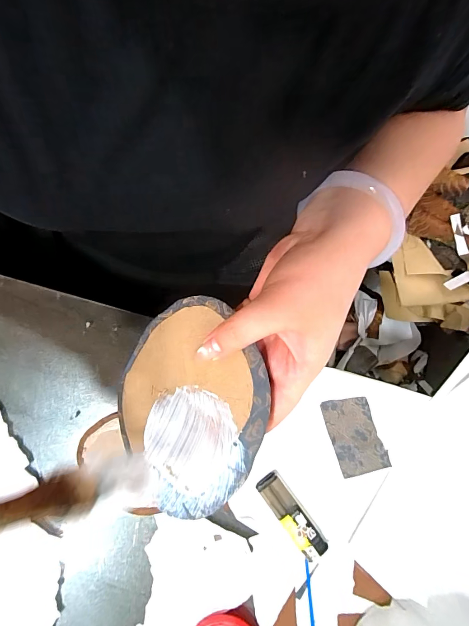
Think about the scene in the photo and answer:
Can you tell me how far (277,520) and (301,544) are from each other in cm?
2.8

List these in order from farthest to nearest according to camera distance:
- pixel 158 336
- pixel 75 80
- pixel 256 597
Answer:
pixel 256 597 > pixel 158 336 > pixel 75 80

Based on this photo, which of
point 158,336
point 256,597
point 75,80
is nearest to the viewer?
point 75,80

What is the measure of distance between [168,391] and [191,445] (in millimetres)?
35

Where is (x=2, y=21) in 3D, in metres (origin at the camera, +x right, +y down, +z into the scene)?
(-0.102, -0.128, 0.149)

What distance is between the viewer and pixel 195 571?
0.311 meters

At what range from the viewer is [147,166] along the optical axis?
217mm

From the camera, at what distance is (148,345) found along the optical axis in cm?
22.2

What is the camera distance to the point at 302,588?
1.014 feet

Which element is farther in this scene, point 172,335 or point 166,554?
point 166,554

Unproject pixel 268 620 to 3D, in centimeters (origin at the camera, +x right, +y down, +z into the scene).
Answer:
(3.0, 27.5, 30.4)

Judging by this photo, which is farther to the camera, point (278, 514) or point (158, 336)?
point (278, 514)

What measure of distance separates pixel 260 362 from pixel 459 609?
0.989ft

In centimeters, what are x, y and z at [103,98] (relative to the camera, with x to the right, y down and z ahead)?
(-7.0, -11.4, 18.0)

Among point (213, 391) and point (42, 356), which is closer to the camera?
point (213, 391)

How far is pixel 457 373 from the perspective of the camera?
0.341 meters

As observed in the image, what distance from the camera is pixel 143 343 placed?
0.223m

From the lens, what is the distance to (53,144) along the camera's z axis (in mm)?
196

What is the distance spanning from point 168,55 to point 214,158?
0.059m

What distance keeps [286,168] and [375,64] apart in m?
0.071

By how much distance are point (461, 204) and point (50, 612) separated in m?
0.909

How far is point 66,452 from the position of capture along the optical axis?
32.1cm

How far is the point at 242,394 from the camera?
0.694 feet
